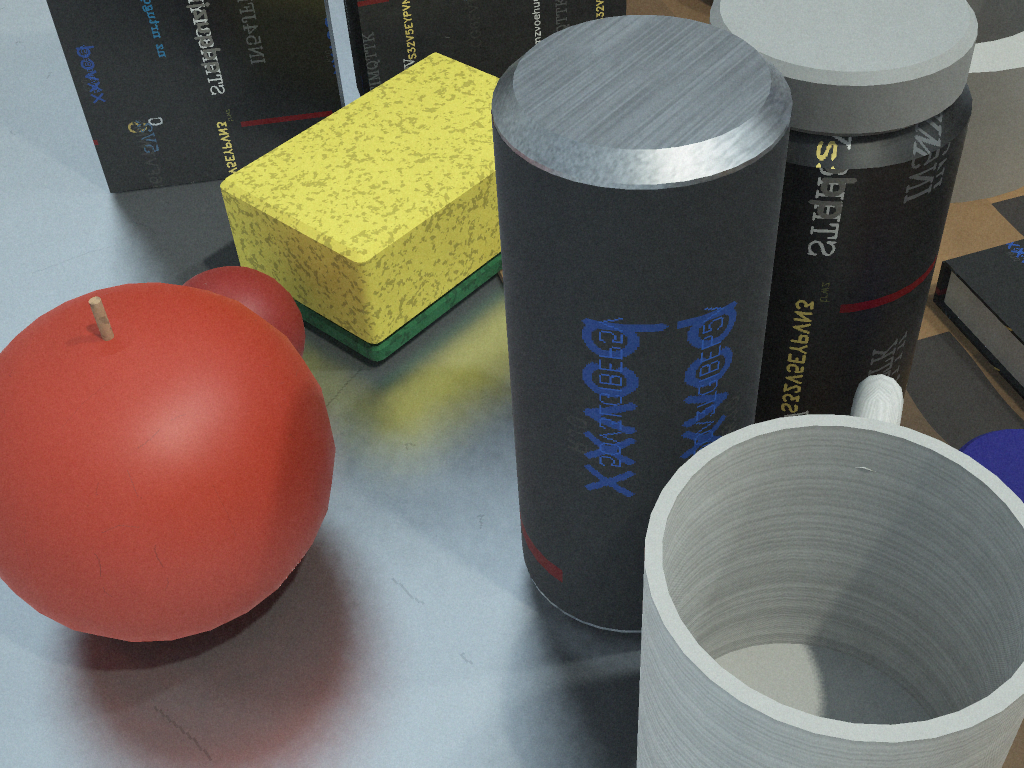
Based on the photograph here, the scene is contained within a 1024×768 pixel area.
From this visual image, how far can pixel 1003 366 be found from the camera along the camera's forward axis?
0.35 metres

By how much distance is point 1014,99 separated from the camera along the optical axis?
1.258 ft

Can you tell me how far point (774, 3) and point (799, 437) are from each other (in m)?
0.10

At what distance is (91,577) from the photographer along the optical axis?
0.26 m

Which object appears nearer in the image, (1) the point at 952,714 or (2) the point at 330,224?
(1) the point at 952,714

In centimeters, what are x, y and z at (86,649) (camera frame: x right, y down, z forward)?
(-10.3, 6.4, 30.3)

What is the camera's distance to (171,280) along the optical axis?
40.4 centimetres

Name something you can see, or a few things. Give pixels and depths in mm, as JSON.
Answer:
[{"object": "can", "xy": [630, 280], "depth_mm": 217}, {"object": "mug", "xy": [832, 600], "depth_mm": 273}]

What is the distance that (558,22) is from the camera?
438mm

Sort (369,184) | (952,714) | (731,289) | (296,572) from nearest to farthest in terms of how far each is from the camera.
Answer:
(952,714)
(731,289)
(296,572)
(369,184)

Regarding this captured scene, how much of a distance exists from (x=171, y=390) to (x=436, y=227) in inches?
4.71

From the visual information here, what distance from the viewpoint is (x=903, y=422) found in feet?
1.11

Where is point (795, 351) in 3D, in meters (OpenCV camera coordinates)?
(0.067, -0.008, 0.294)

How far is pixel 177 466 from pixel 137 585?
0.03 m

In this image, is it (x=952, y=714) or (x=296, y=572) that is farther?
(x=296, y=572)

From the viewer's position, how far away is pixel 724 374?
0.786 ft

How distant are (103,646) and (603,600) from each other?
122 mm

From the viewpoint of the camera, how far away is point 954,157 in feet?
0.88
